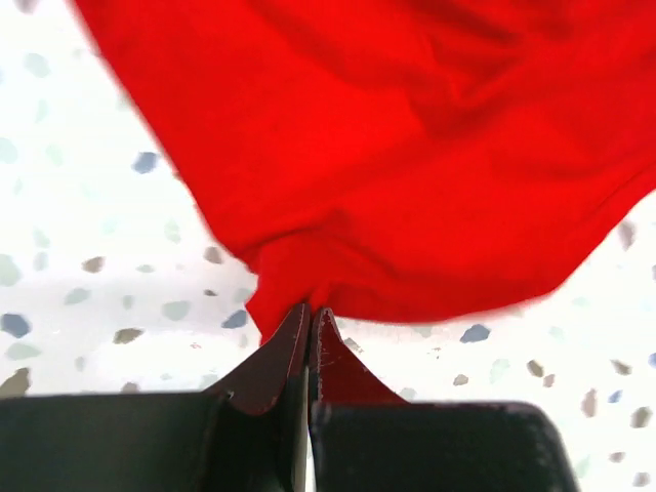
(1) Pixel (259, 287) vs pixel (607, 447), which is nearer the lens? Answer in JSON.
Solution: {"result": "pixel (259, 287)"}
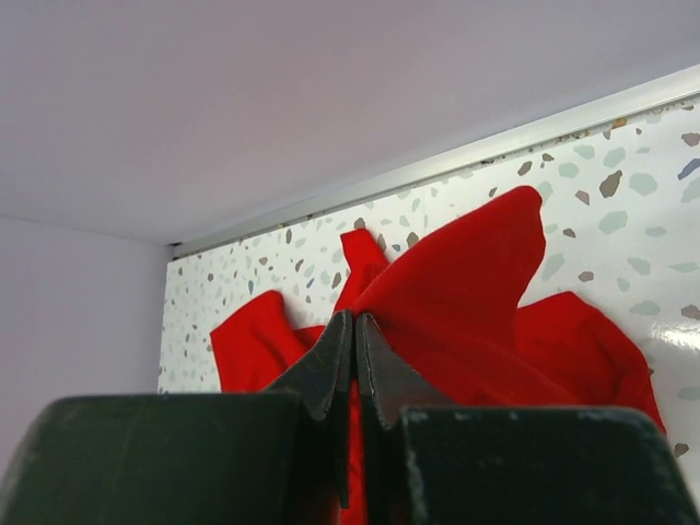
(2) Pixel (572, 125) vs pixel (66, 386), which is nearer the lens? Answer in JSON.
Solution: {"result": "pixel (572, 125)"}
